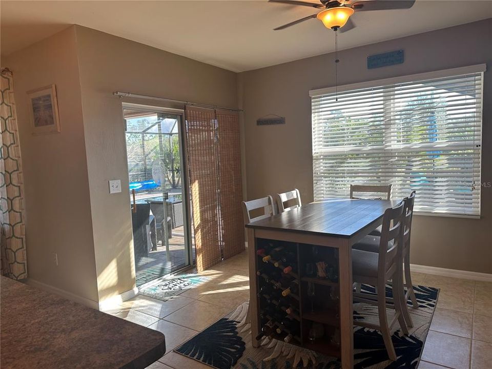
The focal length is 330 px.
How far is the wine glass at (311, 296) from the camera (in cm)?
224.0
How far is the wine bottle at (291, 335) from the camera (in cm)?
219.5
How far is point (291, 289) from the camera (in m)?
2.205
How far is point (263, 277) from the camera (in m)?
2.264
